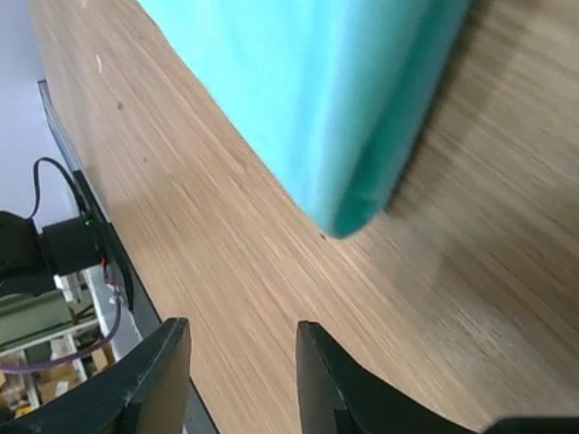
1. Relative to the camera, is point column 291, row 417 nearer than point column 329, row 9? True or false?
False.
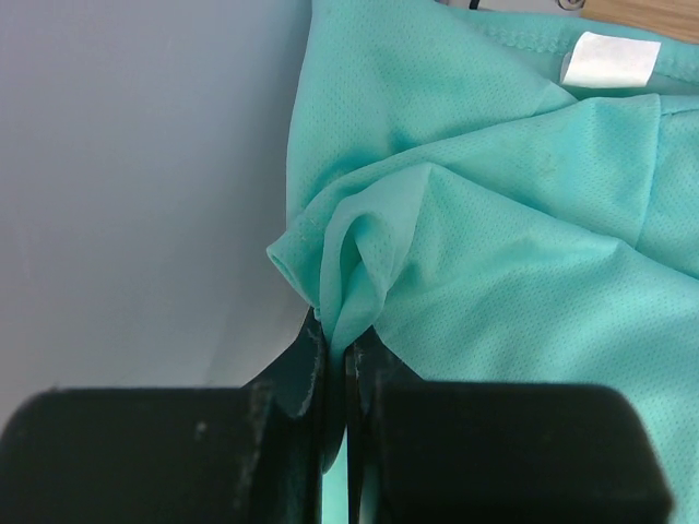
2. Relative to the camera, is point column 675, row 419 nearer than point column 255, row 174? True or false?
True.
